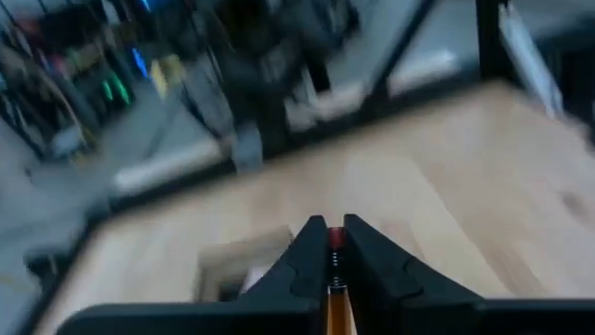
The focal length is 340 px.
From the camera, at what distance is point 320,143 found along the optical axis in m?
0.54

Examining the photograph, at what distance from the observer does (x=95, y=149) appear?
143.44 inches

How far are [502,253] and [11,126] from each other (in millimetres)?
4493

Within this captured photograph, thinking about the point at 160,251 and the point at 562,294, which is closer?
the point at 562,294

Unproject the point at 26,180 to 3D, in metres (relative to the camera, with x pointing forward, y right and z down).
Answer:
(3.733, -3.026, 0.145)

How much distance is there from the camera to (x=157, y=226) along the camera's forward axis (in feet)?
1.73

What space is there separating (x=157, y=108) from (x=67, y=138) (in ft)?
3.26

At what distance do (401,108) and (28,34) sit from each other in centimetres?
457.6

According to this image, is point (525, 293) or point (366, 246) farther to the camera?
point (525, 293)

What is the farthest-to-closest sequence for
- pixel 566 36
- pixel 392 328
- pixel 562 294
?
pixel 566 36 → pixel 562 294 → pixel 392 328

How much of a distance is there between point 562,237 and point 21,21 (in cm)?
489.9

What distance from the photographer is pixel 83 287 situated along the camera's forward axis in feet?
1.53

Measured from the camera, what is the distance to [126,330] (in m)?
0.04

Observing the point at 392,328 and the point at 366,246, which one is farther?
the point at 366,246

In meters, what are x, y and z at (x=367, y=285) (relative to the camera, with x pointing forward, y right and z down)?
(0.074, 0.016, 0.026)

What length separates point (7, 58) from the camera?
3.38 metres

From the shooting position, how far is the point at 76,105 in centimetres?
370.3

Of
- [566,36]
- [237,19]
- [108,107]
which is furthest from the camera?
[108,107]

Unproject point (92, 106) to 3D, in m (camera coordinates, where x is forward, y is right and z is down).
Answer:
(3.886, -2.383, -0.706)

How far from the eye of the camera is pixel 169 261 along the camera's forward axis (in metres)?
0.45

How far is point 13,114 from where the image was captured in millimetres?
3448

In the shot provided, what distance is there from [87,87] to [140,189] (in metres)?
4.03

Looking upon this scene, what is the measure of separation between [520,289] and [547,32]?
475 mm
